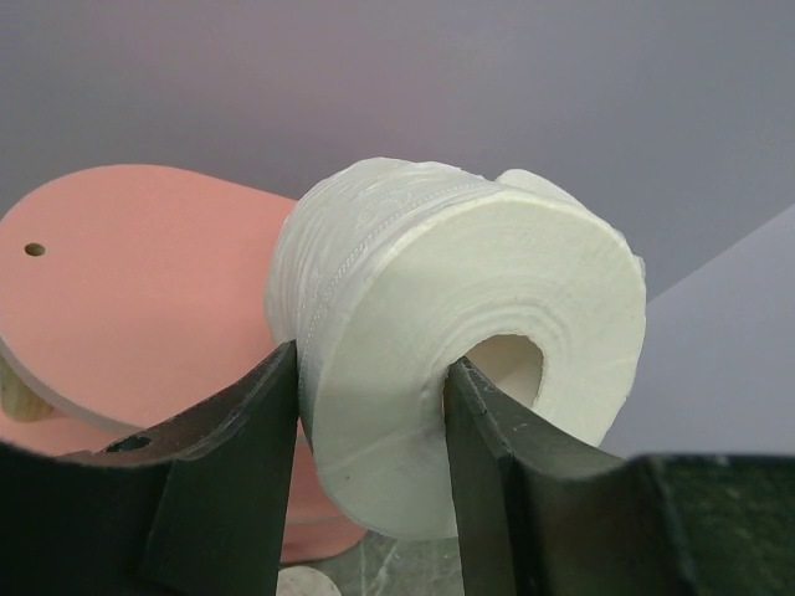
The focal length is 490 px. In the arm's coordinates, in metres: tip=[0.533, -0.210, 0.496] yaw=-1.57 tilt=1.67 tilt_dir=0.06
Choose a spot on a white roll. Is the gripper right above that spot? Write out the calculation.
White roll: at (410, 266)
Where the gripper would land: (376, 358)
Offset right in the image: about -0.014 m (measured in the arm's xy plane; from this camera angle, the point appears right of the landing spot)
Offset up in the image: about -0.007 m (measured in the arm's xy plane; from this camera angle, the point appears above the landing spot)
Image right, in the arm's axes = (cos(yaw), sin(yaw)) = (cos(-1.57), sin(-1.57)) = (0.001, -1.000)
Image up, in the arm's axes = (-sin(yaw), cos(yaw)) = (1.000, 0.001)
Move = offset right * image right + offset up * image up = -0.014 * (0.001, -1.000) + (-0.007) * (1.000, 0.001) = (-0.007, 0.014) m
New position = tip + move = (0.533, -0.210) + (-0.007, 0.014) = (0.526, -0.196) m
Length of the move = sqrt((-0.007)^2 + 0.014^2) = 0.016 m
Lined up (within 0.02 m)? 0.016 < 0.02, so yes
